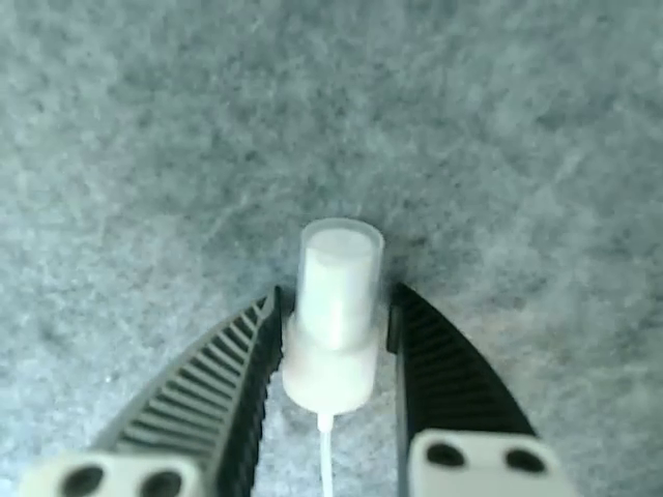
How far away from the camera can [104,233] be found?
0.358 feet

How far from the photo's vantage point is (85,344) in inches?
4.87

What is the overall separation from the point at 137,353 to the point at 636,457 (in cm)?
16.3

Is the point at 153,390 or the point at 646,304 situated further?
the point at 646,304

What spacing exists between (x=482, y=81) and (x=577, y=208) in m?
0.040

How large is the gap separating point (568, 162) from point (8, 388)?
0.157 metres

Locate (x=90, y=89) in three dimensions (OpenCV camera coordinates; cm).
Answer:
(-4.8, -3.3, 9.4)

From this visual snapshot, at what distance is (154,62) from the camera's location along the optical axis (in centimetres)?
9.3

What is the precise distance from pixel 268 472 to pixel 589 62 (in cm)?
14.3

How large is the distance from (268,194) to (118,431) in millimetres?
56

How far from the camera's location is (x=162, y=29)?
9.0cm

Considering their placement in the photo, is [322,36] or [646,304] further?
[646,304]

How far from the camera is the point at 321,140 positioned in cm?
10.1

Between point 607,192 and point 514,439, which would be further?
point 607,192

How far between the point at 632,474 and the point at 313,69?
17.0 cm

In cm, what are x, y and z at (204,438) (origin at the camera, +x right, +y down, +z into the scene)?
(-2.2, 3.3, 8.2)

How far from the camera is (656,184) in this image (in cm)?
11.0

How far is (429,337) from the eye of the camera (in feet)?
0.351

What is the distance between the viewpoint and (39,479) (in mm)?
69

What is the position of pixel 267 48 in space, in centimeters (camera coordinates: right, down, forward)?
(-1.2, -4.0, 9.2)

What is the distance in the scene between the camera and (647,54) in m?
0.096
